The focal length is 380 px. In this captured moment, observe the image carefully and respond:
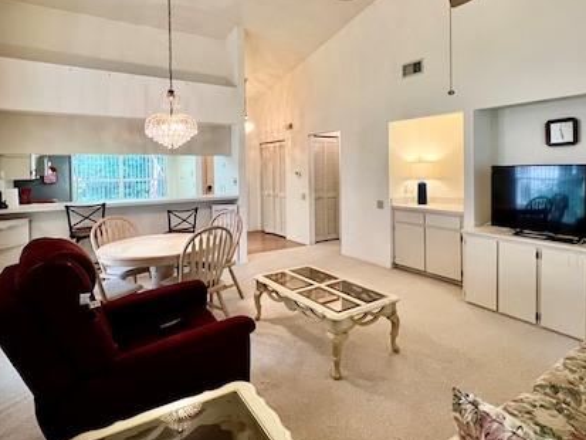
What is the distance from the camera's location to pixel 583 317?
3.03m

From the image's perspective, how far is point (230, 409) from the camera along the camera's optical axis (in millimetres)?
1626

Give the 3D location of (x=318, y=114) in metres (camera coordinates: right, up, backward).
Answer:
(0.44, 1.81, -6.15)

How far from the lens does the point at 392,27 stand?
458cm

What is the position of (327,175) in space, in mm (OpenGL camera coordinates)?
(661, 877, -6991)

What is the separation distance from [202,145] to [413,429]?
4922 mm

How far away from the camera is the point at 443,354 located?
295 centimetres

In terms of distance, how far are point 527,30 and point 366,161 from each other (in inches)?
100

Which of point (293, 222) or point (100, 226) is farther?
point (293, 222)

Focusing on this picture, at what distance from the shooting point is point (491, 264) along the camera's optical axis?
3640 millimetres

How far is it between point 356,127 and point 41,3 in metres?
4.40

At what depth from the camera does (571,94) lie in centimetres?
306

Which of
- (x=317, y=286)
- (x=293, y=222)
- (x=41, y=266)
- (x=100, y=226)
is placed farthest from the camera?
(x=293, y=222)

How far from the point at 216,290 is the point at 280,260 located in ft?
7.90

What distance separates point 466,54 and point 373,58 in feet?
4.69

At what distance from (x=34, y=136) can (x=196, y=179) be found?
9.88 feet

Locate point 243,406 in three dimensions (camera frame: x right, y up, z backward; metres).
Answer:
(-0.19, -0.73, -1.62)

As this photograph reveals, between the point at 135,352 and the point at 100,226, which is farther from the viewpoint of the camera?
the point at 100,226

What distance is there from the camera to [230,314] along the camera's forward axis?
151 inches

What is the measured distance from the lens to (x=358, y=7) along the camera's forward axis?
4.87 metres

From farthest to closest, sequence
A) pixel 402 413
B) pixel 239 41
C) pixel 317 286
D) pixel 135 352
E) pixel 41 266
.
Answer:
1. pixel 239 41
2. pixel 317 286
3. pixel 402 413
4. pixel 135 352
5. pixel 41 266

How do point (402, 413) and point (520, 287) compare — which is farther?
point (520, 287)

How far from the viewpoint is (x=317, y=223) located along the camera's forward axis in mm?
7004
